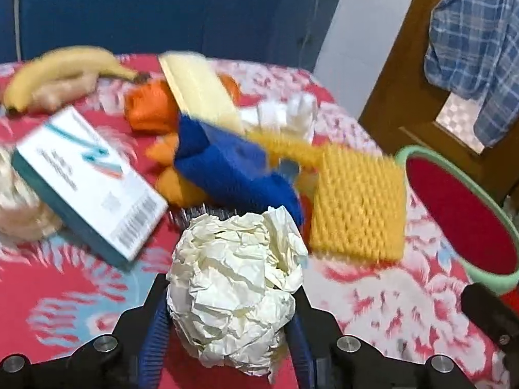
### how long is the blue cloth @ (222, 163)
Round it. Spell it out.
eight centimetres

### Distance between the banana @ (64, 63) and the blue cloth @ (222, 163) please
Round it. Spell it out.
twenty-five centimetres

